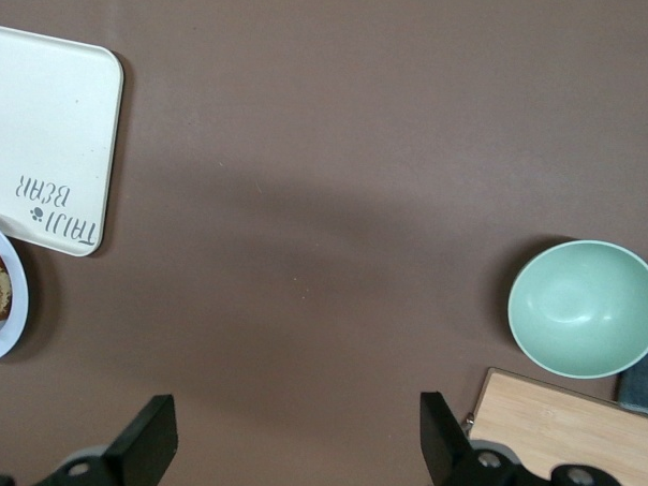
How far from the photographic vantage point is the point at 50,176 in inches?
21.53

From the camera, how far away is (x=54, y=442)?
1.973ft

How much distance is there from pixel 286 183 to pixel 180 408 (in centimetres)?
33.0

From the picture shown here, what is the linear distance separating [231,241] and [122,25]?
295mm

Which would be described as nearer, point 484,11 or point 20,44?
point 484,11

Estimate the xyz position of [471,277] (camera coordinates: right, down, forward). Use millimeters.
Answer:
(161, 38, 451)

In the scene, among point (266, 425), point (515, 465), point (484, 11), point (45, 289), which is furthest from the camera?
point (45, 289)

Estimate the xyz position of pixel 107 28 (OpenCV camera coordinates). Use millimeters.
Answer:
(-265, -264, 510)

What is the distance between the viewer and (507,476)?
3.80 inches

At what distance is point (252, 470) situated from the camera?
535 millimetres

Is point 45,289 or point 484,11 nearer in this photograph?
point 484,11

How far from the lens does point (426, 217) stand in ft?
1.489

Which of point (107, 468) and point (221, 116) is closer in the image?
point (107, 468)

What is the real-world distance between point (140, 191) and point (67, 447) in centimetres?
39.7

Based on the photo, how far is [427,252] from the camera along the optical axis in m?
0.458

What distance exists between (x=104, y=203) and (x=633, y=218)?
603 mm

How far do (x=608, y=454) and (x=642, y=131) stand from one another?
0.335m

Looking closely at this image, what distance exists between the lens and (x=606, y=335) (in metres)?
0.405

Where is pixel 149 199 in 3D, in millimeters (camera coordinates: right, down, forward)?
(-220, -55, 524)

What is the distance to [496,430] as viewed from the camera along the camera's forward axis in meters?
0.453

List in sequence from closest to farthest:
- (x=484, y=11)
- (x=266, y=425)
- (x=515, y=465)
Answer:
(x=515, y=465)
(x=484, y=11)
(x=266, y=425)

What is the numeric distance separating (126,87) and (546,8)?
478 millimetres

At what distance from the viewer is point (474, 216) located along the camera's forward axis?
44.3 cm
